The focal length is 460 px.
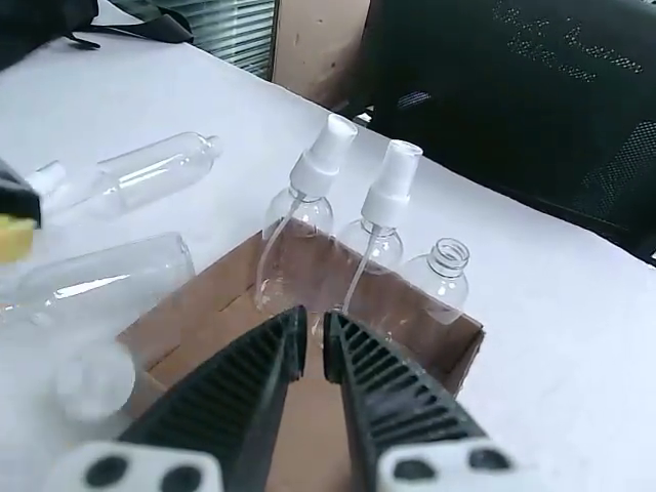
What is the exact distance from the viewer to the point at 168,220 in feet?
1.227

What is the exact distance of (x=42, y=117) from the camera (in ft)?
1.435

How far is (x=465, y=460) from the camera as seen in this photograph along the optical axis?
0.251 ft

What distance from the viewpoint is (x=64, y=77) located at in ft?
1.626

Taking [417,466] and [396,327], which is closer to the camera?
[417,466]

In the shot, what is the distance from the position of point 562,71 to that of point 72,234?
20.19 inches

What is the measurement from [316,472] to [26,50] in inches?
20.82

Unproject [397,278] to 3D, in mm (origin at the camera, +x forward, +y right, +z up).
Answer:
(259, 33, -18)

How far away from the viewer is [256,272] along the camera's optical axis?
332mm

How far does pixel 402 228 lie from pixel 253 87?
0.911ft

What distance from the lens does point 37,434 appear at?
0.790 feet

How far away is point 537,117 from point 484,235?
21.1 cm

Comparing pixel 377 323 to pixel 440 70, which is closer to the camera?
pixel 377 323

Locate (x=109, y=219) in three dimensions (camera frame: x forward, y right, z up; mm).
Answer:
(360, -177, 21)

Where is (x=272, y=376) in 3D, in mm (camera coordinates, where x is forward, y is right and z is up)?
(101, -14, -28)

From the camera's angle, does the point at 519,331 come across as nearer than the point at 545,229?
Yes

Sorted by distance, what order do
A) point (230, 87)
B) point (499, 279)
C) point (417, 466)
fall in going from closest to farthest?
1. point (417, 466)
2. point (499, 279)
3. point (230, 87)

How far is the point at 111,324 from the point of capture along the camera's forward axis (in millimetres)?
295

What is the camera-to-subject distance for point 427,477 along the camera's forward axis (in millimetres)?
74

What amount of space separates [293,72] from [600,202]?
0.857m

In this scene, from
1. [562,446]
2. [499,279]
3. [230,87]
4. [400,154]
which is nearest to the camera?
[400,154]

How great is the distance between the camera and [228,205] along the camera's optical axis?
402 mm

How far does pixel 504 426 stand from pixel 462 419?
245mm
